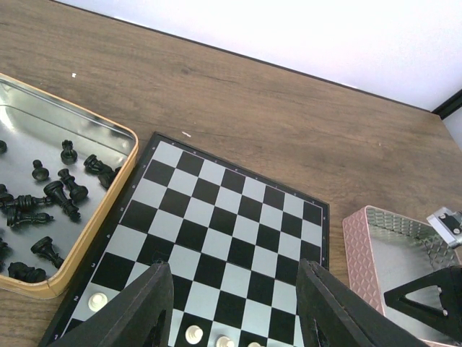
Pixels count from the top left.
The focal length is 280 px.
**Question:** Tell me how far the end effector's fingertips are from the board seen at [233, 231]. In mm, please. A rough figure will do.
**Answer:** approximately 256mm

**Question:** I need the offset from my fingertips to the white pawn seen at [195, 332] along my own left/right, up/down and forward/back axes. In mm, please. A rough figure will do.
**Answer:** 38mm left; 179mm down; 110mm forward

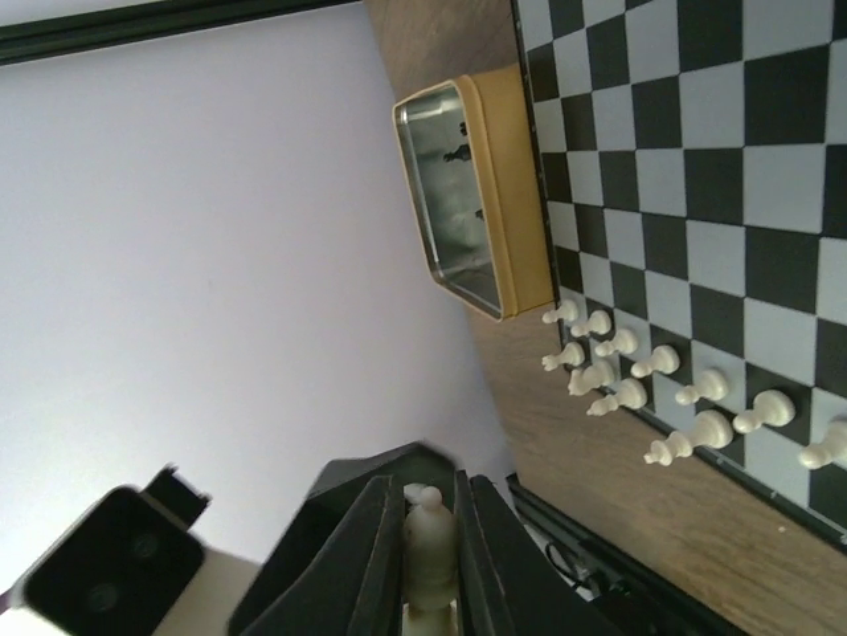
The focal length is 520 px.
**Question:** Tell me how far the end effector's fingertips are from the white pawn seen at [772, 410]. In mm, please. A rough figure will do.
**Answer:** approximately 198mm

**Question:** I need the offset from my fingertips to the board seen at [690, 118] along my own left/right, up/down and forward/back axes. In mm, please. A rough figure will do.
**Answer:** 114mm right; 56mm up; 170mm forward

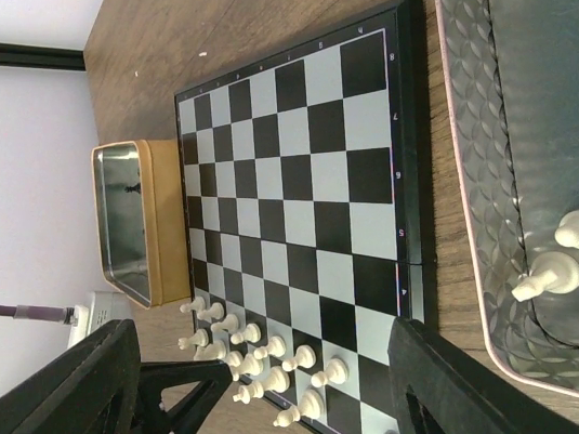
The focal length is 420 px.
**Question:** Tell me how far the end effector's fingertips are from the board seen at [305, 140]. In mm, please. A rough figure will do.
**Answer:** approximately 204mm

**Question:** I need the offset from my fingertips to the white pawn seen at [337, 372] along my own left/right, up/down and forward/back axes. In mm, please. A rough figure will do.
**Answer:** 49mm right; 147mm down; 125mm forward

